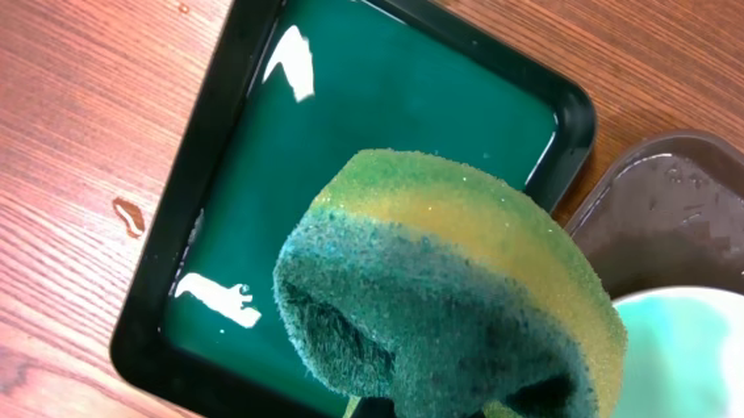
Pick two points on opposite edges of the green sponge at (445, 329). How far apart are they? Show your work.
Actual size ≈ 4.5 cm
Edge pixels: (394, 400), (536, 206)
Size in pixels = √((536 - 394)² + (400 - 206)²) = 240 px
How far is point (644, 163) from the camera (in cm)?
25.4
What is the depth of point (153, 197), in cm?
26.7
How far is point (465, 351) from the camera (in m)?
0.072
